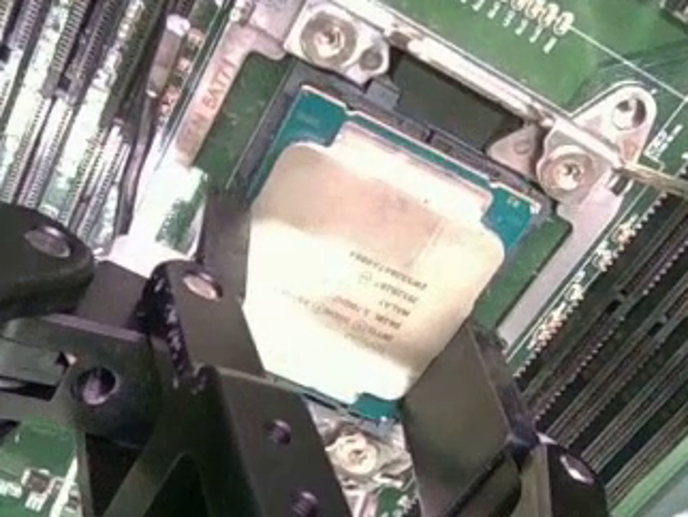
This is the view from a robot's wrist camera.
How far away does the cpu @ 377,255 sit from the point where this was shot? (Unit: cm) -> 15.2 cm
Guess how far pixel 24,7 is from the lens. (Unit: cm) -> 13.6 cm
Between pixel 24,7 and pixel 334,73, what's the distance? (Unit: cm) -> 5.1 cm
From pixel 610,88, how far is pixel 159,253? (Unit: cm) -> 8.4 cm
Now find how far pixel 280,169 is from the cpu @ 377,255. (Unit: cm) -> 2.3 cm
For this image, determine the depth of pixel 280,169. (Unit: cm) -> 14.5 cm
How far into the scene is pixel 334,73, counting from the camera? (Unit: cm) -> 14.3 cm
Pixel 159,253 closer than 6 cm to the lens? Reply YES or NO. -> NO
